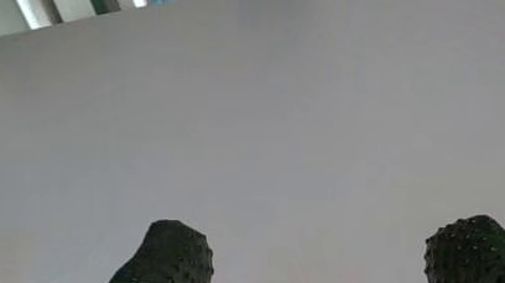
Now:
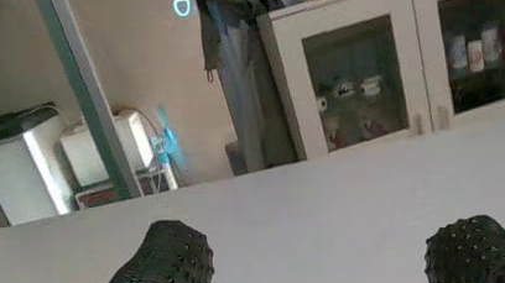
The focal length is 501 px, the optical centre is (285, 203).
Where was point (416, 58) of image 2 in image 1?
out of view
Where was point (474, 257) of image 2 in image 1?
on the gripper
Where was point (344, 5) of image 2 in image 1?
out of view
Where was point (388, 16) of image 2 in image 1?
out of view
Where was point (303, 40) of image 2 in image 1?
out of view
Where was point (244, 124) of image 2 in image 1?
out of view
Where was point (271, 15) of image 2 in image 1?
out of view
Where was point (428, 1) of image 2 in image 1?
out of view
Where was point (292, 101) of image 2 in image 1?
out of view
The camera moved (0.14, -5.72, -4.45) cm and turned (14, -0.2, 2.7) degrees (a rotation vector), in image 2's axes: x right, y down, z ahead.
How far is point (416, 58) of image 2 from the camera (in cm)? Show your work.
In image 1: out of view, so can't triangulate
Estimated depth ≈ 110.5 cm
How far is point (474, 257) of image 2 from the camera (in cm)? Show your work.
In image 1: it moves with the camera, so can't triangulate
Estimated depth ≈ 8.8 cm
